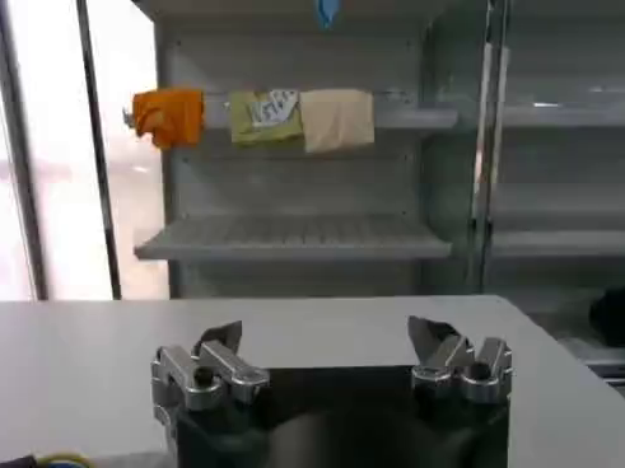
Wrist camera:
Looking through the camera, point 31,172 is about 1.785 m away.
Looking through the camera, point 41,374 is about 0.462 m away.
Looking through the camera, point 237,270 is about 1.580 m away.
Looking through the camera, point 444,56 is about 1.278 m away.
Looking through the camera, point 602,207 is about 1.550 m away.
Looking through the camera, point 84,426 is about 0.379 m away.
